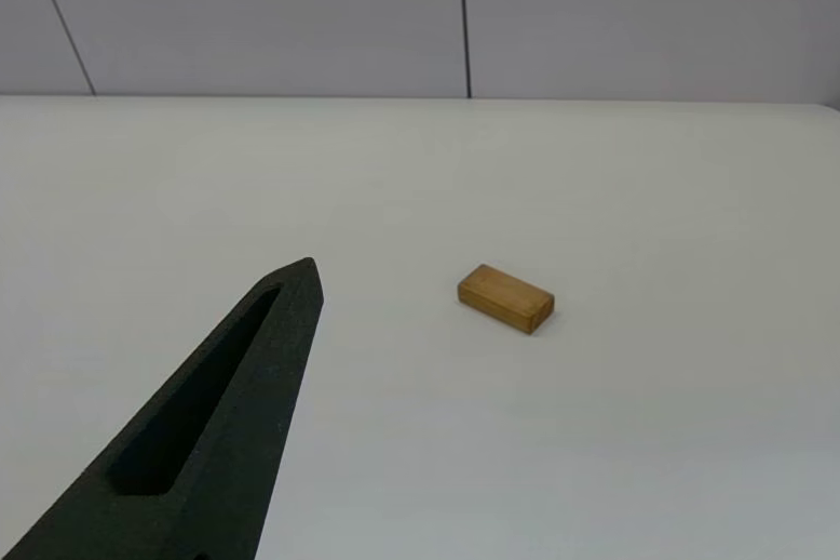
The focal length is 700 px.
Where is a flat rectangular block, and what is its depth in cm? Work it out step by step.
Pixel: (505, 298)
Edges: (463, 279), (547, 317)
Apparent size = √((547 − 463)² + (317 − 279)²) = 92 px
Real size ≈ 6.2 cm
Distance = focal length × real size ÷ apparent size = 700 × 6.2 ÷ 92 = 47.2 cm
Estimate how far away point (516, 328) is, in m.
0.442
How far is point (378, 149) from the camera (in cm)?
63.6
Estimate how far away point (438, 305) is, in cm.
46.4
